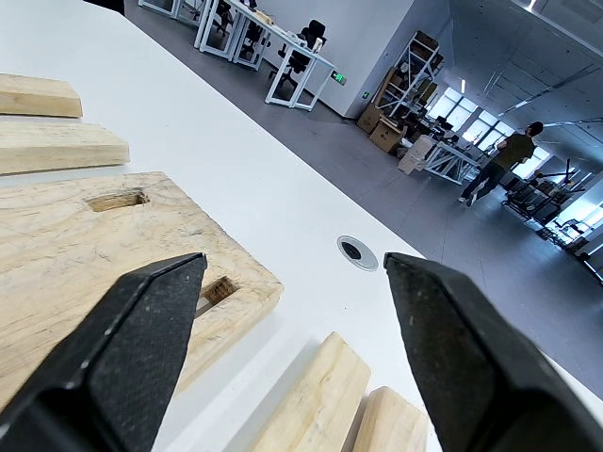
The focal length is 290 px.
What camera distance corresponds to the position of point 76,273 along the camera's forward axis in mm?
131

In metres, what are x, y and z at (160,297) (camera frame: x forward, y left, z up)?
(0.072, 0.035, -0.013)

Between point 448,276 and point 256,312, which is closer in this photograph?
point 448,276

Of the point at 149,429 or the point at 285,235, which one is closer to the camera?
the point at 149,429

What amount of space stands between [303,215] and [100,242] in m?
0.222

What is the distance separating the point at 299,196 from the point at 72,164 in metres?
0.229

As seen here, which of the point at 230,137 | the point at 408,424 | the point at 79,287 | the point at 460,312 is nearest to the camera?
the point at 460,312

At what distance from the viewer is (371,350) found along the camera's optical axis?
0.752ft

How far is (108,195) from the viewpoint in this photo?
0.580ft

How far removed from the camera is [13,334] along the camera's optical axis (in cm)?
10.3

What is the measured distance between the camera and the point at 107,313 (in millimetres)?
60

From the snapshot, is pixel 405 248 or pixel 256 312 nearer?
pixel 256 312

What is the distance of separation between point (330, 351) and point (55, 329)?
0.138m

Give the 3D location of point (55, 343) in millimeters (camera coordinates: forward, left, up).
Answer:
(108, 92, -38)

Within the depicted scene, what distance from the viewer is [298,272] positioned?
0.256m

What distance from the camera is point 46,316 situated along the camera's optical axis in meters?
0.113

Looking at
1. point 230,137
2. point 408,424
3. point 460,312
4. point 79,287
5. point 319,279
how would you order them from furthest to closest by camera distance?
point 230,137 > point 319,279 > point 408,424 > point 79,287 > point 460,312

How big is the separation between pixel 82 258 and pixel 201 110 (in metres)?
0.344

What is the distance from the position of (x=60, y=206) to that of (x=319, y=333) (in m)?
0.179

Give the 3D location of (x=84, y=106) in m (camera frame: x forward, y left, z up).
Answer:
(0.285, 0.214, 0.137)

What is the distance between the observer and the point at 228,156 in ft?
1.160

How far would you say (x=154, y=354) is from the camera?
0.069 m

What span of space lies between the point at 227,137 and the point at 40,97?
0.204 meters
